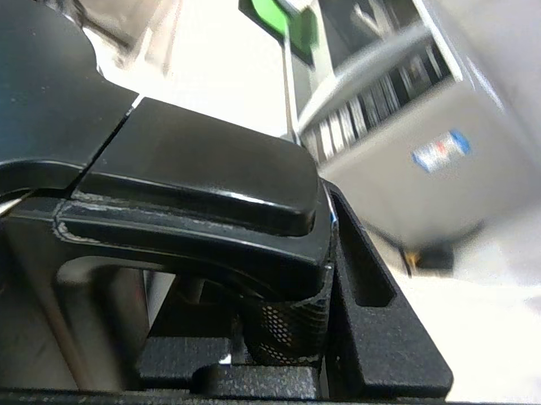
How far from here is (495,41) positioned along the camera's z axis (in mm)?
879

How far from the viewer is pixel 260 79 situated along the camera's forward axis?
74.4 centimetres

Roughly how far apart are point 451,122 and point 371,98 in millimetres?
111

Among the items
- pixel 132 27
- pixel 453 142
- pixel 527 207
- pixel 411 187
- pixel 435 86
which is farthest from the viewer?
pixel 132 27

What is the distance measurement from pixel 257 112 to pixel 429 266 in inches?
18.13

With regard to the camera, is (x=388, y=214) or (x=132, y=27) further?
(x=132, y=27)

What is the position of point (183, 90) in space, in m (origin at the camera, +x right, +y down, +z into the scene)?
(-0.137, -0.177, 0.573)

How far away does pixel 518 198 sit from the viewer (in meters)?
0.662

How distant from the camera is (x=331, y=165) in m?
0.567

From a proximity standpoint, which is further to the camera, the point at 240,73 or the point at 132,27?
the point at 132,27

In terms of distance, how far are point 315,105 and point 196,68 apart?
0.213 m

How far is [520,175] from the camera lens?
1.988 ft

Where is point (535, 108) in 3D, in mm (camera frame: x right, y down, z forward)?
(519, -184, 754)

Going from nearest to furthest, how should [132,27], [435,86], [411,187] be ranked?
[435,86], [411,187], [132,27]

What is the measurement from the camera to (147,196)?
6.7cm

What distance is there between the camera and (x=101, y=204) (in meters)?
0.066

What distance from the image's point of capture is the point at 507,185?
0.626 metres

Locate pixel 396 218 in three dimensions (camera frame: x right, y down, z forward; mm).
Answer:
(232, 31, 695)

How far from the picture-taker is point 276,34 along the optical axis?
885 millimetres

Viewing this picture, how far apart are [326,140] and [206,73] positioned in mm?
241

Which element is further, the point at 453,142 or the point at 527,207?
the point at 527,207

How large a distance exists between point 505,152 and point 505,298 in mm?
271

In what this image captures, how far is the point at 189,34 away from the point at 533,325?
29.93 inches
